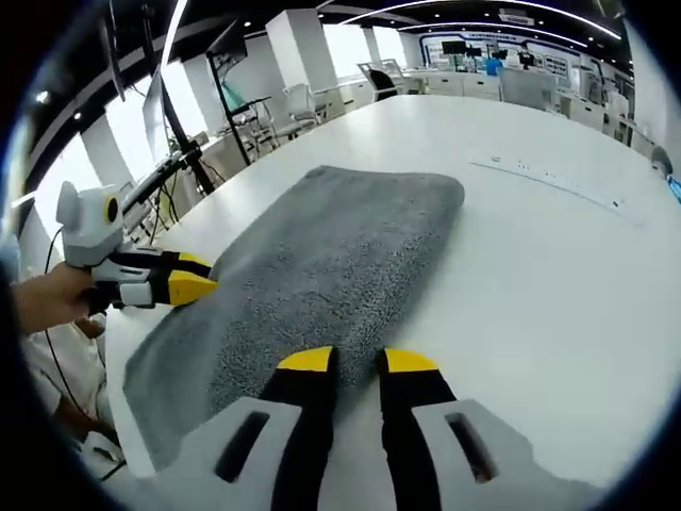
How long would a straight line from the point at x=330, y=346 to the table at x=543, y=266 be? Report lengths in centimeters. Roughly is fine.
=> It's about 16 cm.
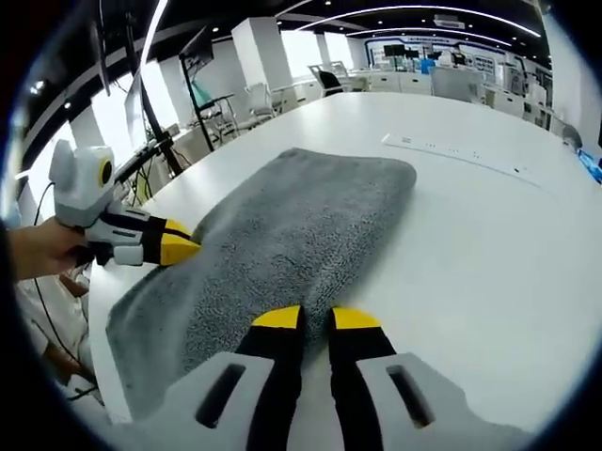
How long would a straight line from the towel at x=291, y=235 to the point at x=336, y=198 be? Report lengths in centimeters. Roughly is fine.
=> It's about 5 cm.
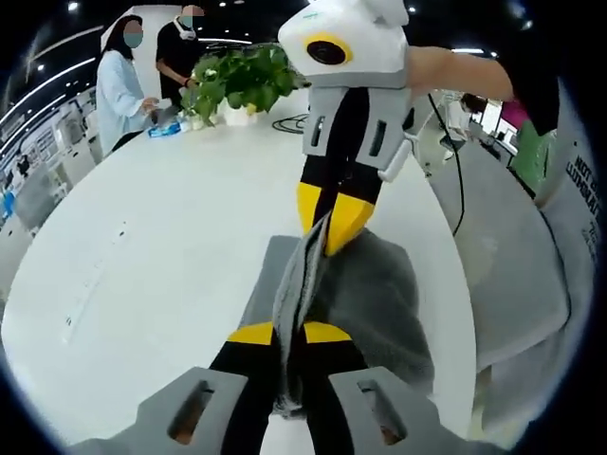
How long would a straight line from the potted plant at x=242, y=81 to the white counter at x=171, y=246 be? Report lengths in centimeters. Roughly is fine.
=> It's about 50 cm.
